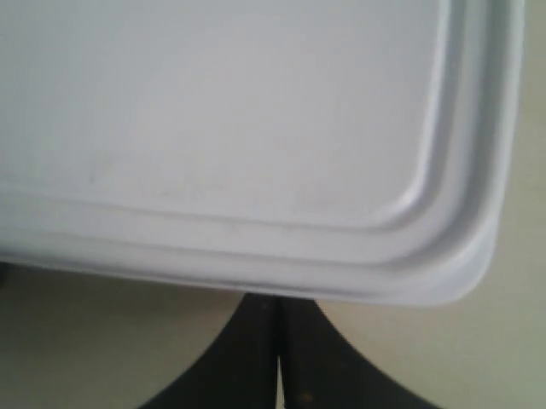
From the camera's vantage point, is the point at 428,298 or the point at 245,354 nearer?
the point at 245,354

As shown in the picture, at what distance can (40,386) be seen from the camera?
0.14 meters

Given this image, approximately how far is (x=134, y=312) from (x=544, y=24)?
18.2 cm

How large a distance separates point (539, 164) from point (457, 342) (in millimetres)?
67

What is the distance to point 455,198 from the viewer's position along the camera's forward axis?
0.15 metres

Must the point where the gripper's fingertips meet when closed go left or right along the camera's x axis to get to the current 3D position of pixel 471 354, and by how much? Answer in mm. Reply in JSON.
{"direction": "right", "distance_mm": 63}

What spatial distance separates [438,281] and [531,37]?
97 mm

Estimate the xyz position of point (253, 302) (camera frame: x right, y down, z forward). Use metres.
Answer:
(-0.004, 0.027, 0.097)

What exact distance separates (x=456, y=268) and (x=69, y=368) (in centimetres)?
13.7

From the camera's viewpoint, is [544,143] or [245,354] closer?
[245,354]

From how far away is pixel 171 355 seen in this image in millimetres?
145

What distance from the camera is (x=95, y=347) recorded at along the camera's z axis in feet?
0.49

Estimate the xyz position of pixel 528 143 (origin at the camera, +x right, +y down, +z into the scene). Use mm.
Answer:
(90, -15, 148)

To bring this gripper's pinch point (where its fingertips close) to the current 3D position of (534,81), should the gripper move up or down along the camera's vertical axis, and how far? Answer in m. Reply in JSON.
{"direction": "up", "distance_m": 0.072}

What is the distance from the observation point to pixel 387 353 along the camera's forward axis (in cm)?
13.9

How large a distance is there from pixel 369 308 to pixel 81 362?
10.1 cm

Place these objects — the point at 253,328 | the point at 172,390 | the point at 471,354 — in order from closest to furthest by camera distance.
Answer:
the point at 172,390 < the point at 253,328 < the point at 471,354

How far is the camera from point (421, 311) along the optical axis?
14.1cm

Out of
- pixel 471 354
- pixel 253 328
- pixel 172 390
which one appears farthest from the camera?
pixel 471 354

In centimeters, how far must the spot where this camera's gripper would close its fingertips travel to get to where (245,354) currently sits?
4.4

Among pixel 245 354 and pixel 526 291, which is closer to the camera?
pixel 245 354

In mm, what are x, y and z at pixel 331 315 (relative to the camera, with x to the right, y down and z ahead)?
(20, 44, 143)

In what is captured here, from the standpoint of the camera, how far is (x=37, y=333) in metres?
0.15

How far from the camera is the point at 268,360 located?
3.02 inches

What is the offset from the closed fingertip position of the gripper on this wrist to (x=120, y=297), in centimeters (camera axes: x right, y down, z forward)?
(-5.5, 0.6, 3.1)

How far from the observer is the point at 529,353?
0.443 feet

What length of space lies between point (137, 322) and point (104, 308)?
0.044 feet
